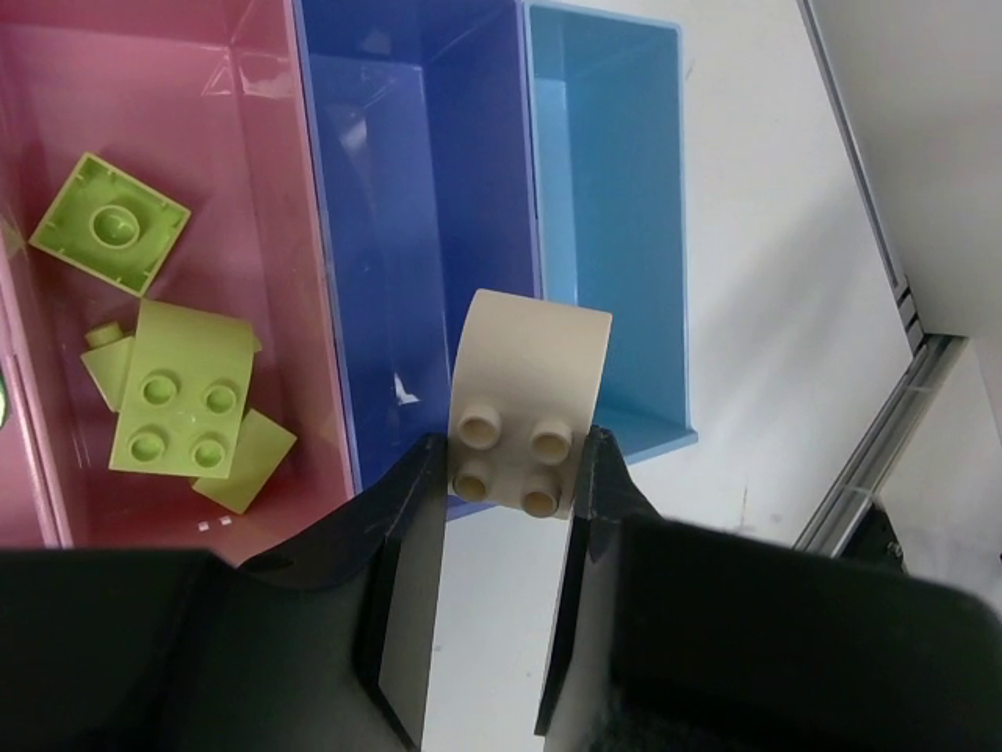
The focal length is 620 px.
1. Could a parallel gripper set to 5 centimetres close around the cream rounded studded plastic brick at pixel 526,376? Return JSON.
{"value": true}
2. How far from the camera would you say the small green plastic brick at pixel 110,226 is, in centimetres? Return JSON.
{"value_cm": 18.5}
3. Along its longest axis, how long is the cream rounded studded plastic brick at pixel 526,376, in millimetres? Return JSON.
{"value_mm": 48}
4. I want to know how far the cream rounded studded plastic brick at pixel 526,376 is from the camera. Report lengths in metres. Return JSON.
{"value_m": 0.135}
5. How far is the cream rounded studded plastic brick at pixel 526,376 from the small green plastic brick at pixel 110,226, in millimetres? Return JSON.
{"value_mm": 142}
